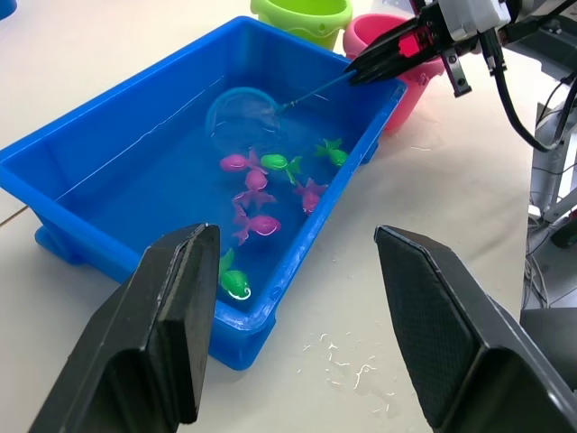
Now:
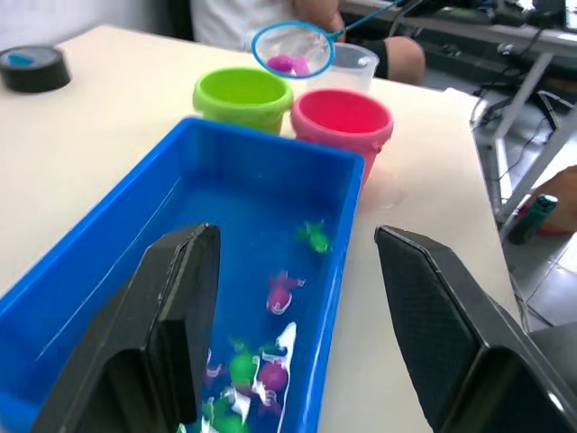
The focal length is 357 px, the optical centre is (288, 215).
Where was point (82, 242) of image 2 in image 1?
[121, 98]
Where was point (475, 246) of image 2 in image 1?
[500, 205]
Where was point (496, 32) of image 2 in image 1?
out of view
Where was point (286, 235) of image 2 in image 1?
[311, 148]
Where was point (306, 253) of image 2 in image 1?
[326, 166]
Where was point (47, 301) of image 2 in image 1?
[83, 142]
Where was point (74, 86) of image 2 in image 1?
out of view
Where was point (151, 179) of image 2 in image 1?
[194, 63]
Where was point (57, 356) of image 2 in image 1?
[84, 194]
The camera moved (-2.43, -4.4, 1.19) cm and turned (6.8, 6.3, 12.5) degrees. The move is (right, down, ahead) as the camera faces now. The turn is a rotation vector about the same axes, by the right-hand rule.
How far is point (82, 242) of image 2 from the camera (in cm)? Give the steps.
In image 1: (121, 98)
Lens distortion: small
With the camera's turn undone = (121, 98) rotated by (-6.8, -6.3, -12.5) degrees = (58, 181)
Parallax in y = 181 - 242 = -61 px
Pixels from centre = 181 - 215 = -34 px
Depth = (focal length · move down - pixels from centre · move ahead) / parallax = (357 · (-4.4) - (-34) · 1.19) / (-61) = (-1570.8 - (-40.46)) / (-61) = -1530.34 / (-61) = 25.1 cm
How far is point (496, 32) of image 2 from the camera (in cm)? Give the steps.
In image 1: out of view, so can't triangulate
Estimated depth ≈ 104.7 cm
